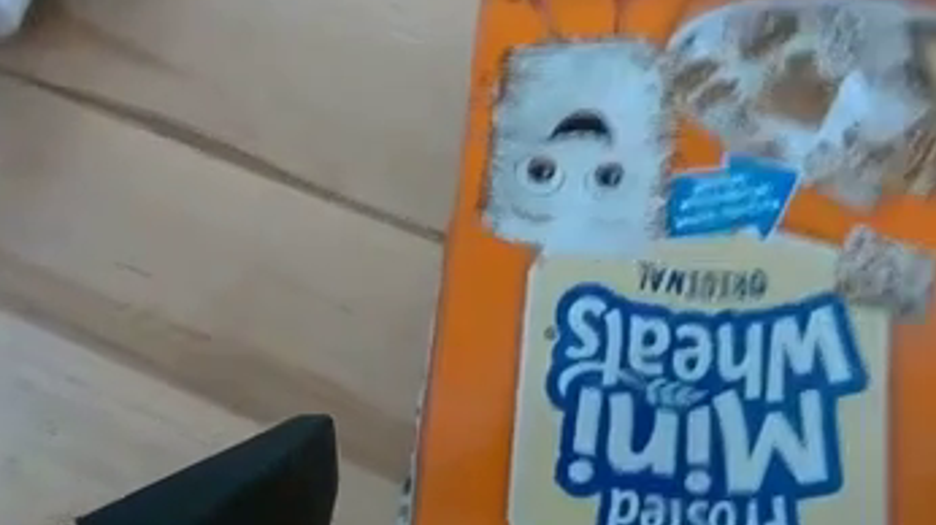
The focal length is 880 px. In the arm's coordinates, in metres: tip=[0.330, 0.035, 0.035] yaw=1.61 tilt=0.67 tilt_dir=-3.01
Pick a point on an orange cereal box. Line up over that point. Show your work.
Orange cereal box: pixel (712, 342)
Going straight down, the gripper lands at: (682, 468)
Offset right in the picture ≈ 0.005 m
Offset up in the picture ≈ 0.017 m
Picture right, in the arm's axes = (cos(yaw), sin(yaw)) = (cos(1.61), sin(1.61)) = (-0.039, 0.999)
Picture up, in the arm's axes = (-sin(yaw), cos(yaw)) = (-0.999, -0.039)
Move = offset right × picture right + offset up × picture up = 0.005 × (-0.039, 0.999) + 0.017 × (-0.999, -0.039) = (-0.017, 0.004) m
Goal = tip + move = (0.330, 0.035) + (-0.017, 0.004) = (0.313, 0.039) m
Distance to move = √((-0.017)² + 0.004²) = 0.017 m
Lined up before moving (within 0.02 m)? 0.017 < 0.02, so yes
